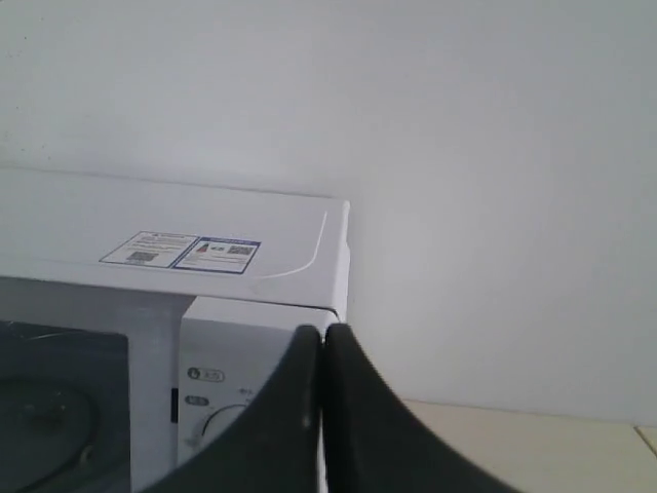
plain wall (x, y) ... (x=493, y=153)
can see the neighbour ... no
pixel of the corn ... not in frame
